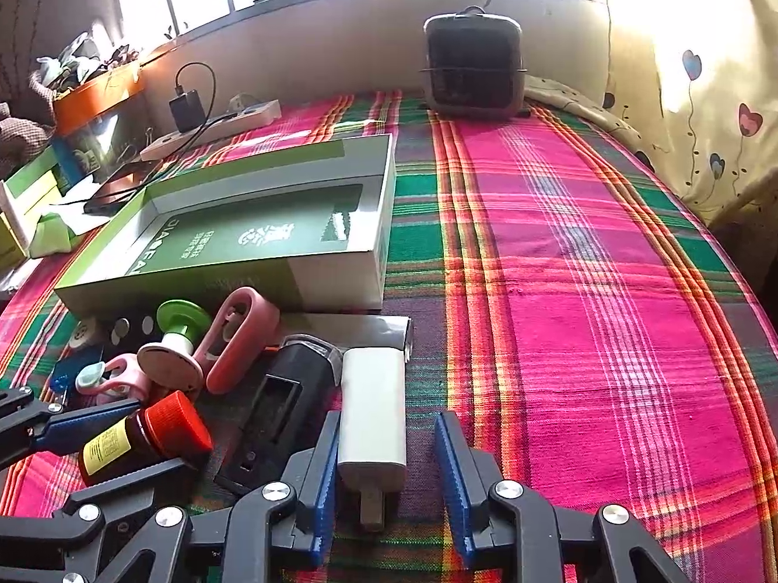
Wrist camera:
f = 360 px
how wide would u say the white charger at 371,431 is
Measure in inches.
Approximately 0.7 in

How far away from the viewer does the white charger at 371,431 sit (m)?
Approximately 0.099 m

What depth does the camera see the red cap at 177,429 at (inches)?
Approximately 4.5 in

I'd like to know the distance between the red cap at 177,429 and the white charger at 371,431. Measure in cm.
Approximately 7.6 cm

